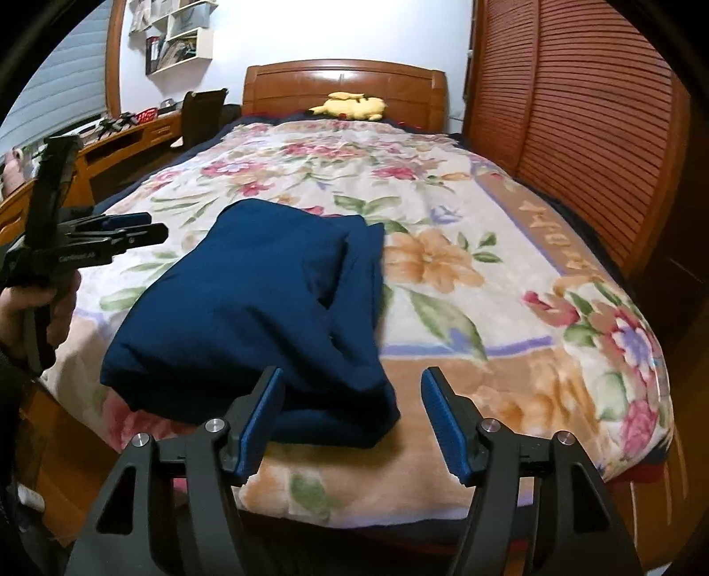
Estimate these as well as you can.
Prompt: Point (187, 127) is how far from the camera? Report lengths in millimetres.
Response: It's roughly 1107 millimetres from the lens.

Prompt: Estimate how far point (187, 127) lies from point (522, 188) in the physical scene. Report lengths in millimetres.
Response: Looks like 1564 millimetres.

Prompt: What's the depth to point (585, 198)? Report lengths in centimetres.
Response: I'd estimate 48.9 centimetres.

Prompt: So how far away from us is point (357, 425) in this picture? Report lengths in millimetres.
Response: Maybe 145 millimetres.

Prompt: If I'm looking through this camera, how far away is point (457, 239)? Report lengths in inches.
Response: Roughly 15.7 inches.

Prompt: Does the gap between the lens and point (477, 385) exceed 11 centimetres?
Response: yes

